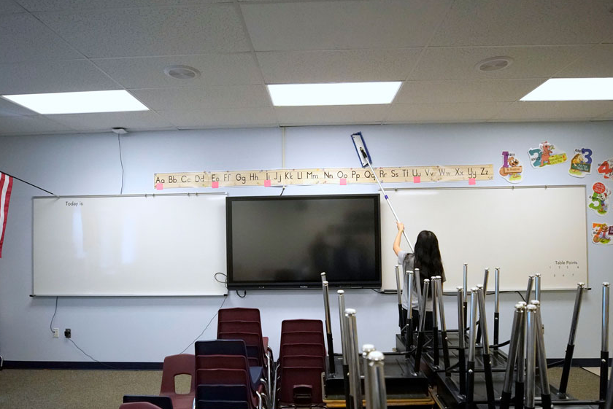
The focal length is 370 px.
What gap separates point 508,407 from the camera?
104cm

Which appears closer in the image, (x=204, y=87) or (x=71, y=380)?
(x=204, y=87)

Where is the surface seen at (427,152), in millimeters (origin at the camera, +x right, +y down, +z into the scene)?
(1399, -606, 4326)

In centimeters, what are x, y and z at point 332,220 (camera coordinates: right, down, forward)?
(29, 18, 420)

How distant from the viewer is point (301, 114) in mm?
3904

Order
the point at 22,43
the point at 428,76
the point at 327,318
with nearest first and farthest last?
the point at 327,318 → the point at 22,43 → the point at 428,76

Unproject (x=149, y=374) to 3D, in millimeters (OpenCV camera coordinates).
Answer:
(-1787, 1933, 4153)

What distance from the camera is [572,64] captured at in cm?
276

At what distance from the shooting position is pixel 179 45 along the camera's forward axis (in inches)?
94.7

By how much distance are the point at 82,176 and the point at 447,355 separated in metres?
4.46

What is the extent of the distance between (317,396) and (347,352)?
1665 mm

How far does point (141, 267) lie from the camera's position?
4.34 m

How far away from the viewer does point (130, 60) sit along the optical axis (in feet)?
8.53

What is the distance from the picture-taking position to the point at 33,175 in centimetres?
449

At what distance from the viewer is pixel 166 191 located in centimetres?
441

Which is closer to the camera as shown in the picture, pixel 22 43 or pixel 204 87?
pixel 22 43

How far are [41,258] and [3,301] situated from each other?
2.39ft

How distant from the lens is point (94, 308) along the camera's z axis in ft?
14.3

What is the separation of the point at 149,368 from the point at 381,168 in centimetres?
359

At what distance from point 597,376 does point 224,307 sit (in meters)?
4.12

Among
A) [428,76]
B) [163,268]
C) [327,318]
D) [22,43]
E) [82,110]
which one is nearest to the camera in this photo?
[327,318]

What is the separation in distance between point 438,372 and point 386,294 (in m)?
2.54

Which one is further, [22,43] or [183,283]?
[183,283]
